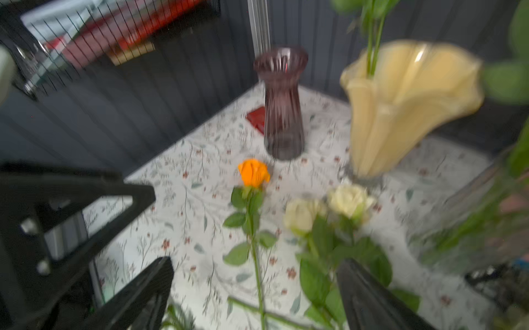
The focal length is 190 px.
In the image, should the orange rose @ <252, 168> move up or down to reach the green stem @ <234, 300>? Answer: down
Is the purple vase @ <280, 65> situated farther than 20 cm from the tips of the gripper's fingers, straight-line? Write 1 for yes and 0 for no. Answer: 1
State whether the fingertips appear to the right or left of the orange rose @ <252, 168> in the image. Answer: right
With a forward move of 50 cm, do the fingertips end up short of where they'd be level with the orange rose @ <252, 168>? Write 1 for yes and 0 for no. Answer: 0
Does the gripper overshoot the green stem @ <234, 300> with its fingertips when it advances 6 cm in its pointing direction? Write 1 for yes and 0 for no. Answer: 0
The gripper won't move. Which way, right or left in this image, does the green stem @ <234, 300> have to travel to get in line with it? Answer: right
